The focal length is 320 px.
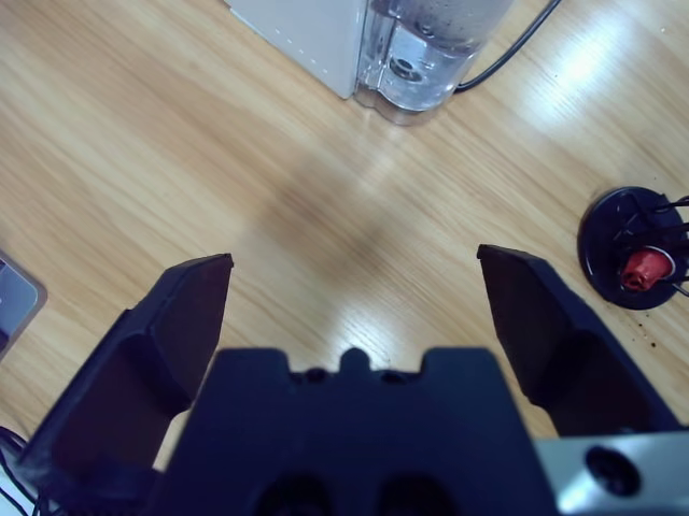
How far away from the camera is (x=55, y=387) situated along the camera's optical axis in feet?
0.790

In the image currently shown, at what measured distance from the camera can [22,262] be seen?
24.3 cm

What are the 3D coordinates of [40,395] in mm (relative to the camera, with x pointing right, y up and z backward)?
(-242, -95, -240)

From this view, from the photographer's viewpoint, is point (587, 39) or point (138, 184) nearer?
point (138, 184)

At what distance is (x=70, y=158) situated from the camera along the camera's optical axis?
0.820ft

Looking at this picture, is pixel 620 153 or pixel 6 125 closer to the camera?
pixel 6 125

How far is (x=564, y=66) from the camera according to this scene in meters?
0.291

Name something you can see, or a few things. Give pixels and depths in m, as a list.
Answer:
- red capsule (645,268): 0.243 m
- black capsule stand (635,247): 0.255 m

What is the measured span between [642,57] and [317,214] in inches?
13.93

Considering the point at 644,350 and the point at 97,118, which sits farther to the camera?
the point at 644,350

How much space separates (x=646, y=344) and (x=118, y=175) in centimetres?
47.6

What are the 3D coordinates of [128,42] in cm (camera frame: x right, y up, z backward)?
(-18.6, 19.1, -25.8)

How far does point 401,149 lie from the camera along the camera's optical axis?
0.898ft

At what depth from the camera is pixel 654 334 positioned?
0.286 m

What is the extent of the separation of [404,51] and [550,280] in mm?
176

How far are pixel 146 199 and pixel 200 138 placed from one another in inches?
2.57

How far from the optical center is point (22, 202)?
24.5 cm

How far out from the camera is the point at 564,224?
0.284 m
